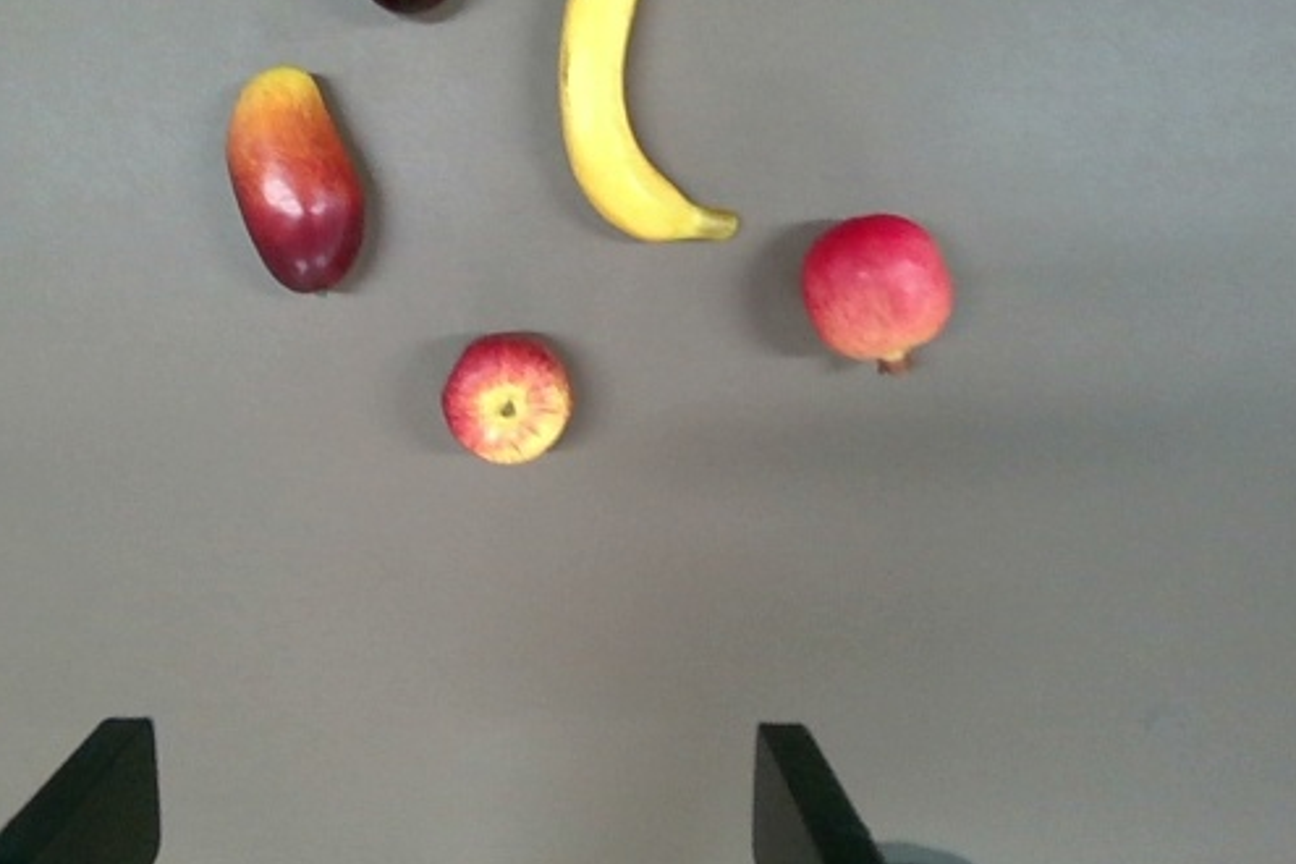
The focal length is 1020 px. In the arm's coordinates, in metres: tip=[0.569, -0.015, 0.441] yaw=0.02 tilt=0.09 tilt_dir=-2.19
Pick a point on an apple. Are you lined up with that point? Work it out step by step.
Apple: pixel (511, 399)
Going straight down, the gripper lands at: (538, 393)
Offset right in the picture ≈ -0.015 m
Offset up in the picture ≈ -0.003 m
Picture right, in the arm's axes = (cos(yaw), sin(yaw)) = (cos(0.02), sin(0.02)) = (1.000, 0.020)
Picture up, in the arm's axes = (-sin(yaw), cos(yaw)) = (-0.020, 1.000)
Move = offset right × picture right + offset up × picture up = -0.015 × (1.000, 0.020) + (-0.003) × (-0.020, 1.000) = (-0.015, -0.003) m
Target = tip + move = (0.569, -0.015) + (-0.015, -0.003) = (0.554, -0.018) m
Length of the move = √((-0.015)² + (-0.003)²) = 0.015 m
Lined up (within 0.02 m)? 0.015 < 0.02, so yes
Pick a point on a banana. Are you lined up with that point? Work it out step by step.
Banana: pixel (611, 82)
Going straight down, the gripper lands at: (538, 393)
Offset right in the picture ≈ 0.040 m
Offset up in the picture ≈ 0.163 m
Picture right, in the arm's axes = (cos(yaw), sin(yaw)) = (cos(0.02), sin(0.02)) = (1.000, 0.020)
Picture up, in the arm's axes = (-sin(yaw), cos(yaw)) = (-0.020, 1.000)
Move = offset right × picture right + offset up × picture up = 0.040 × (1.000, 0.020) + 0.163 × (-0.020, 1.000) = (0.037, 0.164) m
Target = tip + move = (0.569, -0.015) + (0.037, 0.164) = (0.606, 0.149) m
Length of the move = √(0.037² + 0.164²) = 0.168 m
Lined up (within 0.02 m)? 0.168 ≥ 0.02, so no
